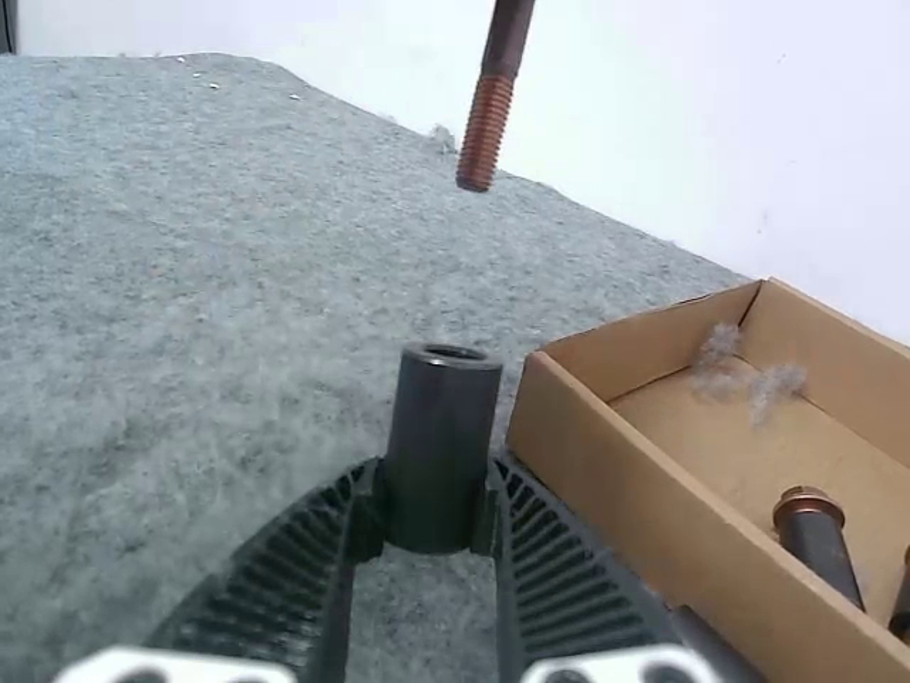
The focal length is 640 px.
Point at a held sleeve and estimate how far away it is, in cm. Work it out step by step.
Pixel: (438, 434)
Opposite edges: (422, 552), (453, 346)
Size in pixels = sqrt((453 - 422)^2 + (552 - 346)^2) = 208 px
Actual size ≈ 4.0 cm
Depth = focal length * actual size / size in pixels = 640 * 4.0 / 208 = 12.3 cm
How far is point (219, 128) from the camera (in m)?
0.435
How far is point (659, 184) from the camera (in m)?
0.437
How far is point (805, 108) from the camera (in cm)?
37.1
